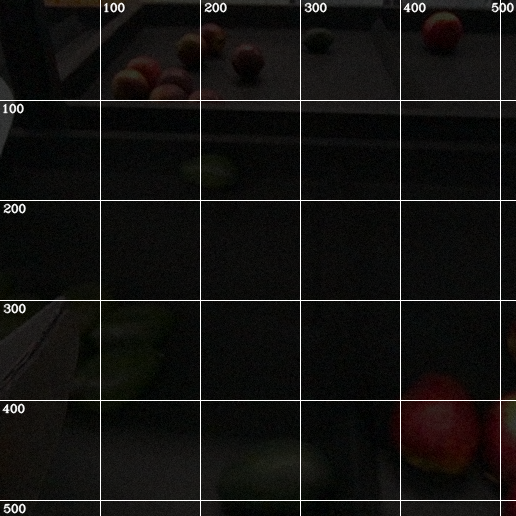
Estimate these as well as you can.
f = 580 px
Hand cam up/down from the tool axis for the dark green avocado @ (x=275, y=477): Down
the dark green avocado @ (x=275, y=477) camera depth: 477 millimeters
